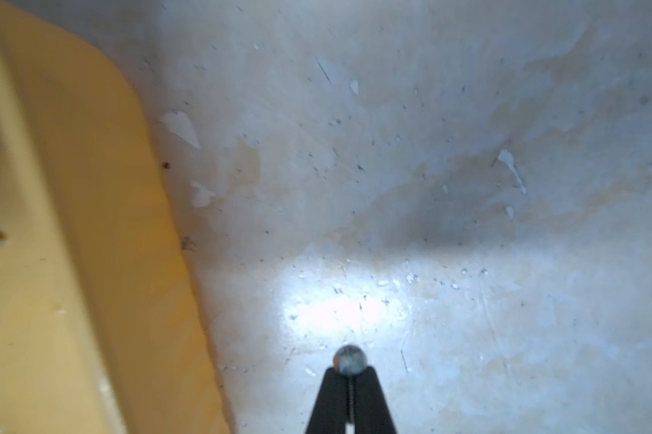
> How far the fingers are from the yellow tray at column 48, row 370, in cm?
16.6 centimeters in a straight line.
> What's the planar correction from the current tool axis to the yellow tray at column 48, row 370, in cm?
Shift 15.0 centimeters to the left and 5.5 centimeters down.
